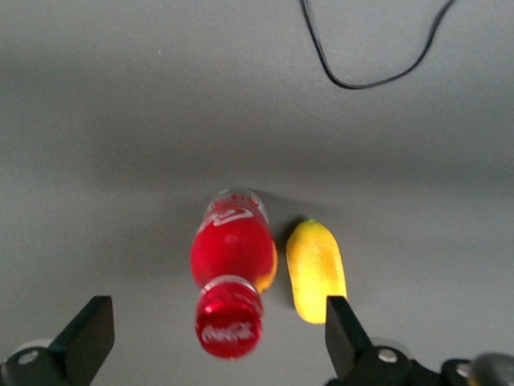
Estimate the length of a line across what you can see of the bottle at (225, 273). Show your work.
Actual size ≈ 4.7 cm
Opposite edges: (193, 276), (275, 270)
Apparent size = √((275 − 193)² + (276 − 270)²) = 82 px
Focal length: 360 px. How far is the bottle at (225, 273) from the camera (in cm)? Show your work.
Distance = focal length × actual size ÷ apparent size = 360 × 4.7 ÷ 82 = 20.6 cm
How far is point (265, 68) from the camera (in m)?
0.305
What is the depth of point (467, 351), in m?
0.336
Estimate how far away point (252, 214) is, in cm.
23.1
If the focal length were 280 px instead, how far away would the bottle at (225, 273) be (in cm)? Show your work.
Distance = focal length × actual size ÷ apparent size = 280 × 4.7 ÷ 82 = 16.0 cm
